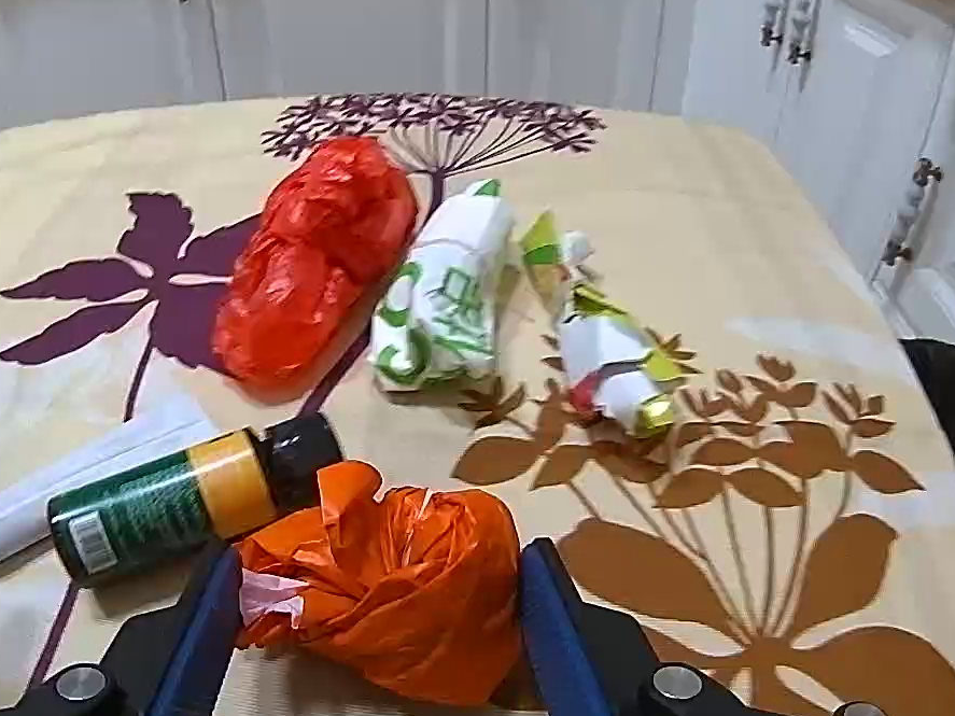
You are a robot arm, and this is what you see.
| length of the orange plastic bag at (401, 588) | 0.052 m |
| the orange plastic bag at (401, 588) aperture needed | 0.035 m |
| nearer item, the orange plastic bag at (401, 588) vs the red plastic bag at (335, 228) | The orange plastic bag |
